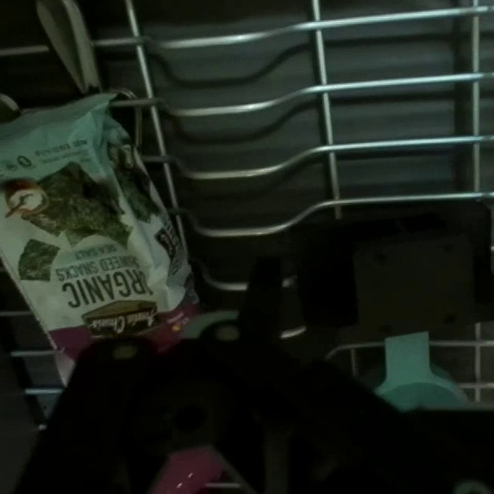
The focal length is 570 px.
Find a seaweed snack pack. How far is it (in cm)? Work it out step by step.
Location: (80, 235)
Edges: (2, 261), (156, 191)
Size in pixels = √((156 - 2)² + (261 - 191)²) = 169 px
Real size ≈ 8.4 cm
Distance = focal length · real size / size in pixels = 570 · 8.4 / 169 = 28.3 cm
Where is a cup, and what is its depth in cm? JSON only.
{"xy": [420, 389], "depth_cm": 27.4}
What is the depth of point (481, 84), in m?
0.284
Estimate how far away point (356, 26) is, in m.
0.287
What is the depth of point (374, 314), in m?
0.258
